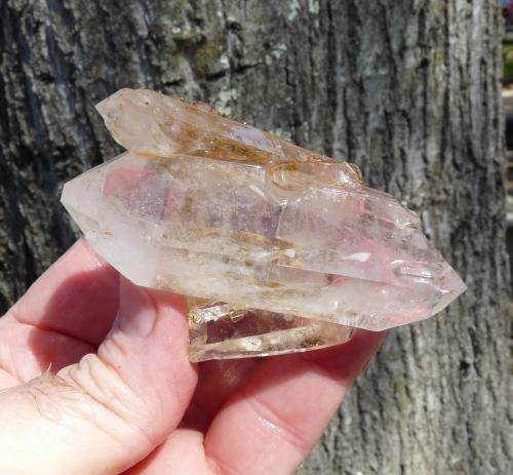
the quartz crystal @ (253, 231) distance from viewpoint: 27 centimeters
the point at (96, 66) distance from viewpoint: 34 centimeters
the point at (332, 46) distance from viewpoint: 35 centimeters
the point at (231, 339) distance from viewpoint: 29 centimeters
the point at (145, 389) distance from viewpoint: 27 centimeters
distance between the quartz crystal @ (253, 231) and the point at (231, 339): 3 centimeters
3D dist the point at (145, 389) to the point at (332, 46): 14 centimeters
